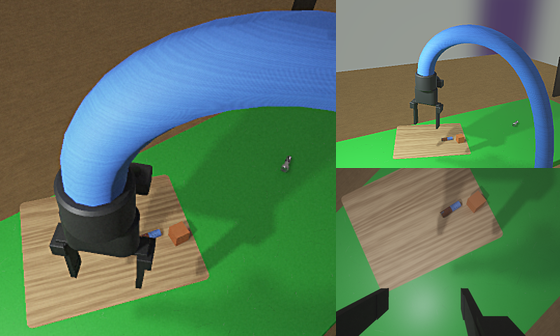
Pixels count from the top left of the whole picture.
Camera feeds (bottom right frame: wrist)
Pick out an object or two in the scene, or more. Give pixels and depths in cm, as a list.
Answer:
- battery (450, 209): 28.6 cm
- cube (476, 201): 27.1 cm

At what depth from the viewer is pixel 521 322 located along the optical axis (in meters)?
0.284

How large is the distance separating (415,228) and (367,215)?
12.1 centimetres

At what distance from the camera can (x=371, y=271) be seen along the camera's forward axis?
0.978 ft

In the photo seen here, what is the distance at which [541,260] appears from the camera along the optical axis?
0.953 ft

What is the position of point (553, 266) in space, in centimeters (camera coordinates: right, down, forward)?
(24.1, 3.4, 28.9)

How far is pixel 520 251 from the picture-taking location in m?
0.293

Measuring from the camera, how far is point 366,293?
295 millimetres

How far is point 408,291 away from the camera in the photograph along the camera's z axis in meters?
0.294

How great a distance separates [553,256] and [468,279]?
202 millimetres

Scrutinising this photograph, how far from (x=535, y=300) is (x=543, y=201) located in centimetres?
22.9

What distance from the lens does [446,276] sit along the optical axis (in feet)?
0.963

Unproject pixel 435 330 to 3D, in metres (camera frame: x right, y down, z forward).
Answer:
(-0.028, 0.178, 0.287)

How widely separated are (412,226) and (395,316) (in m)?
0.211

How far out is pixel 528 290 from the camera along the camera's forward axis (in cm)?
28.7
